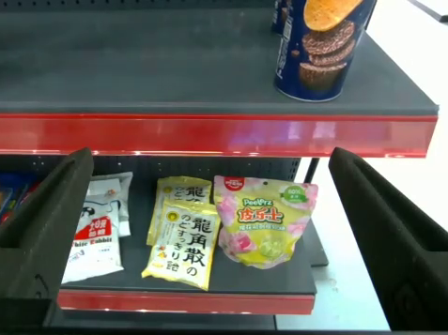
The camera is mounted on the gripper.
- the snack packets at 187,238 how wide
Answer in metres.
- 0.121m.
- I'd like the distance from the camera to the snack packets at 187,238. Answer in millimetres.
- 673mm.
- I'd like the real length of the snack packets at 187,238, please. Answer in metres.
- 0.181m.
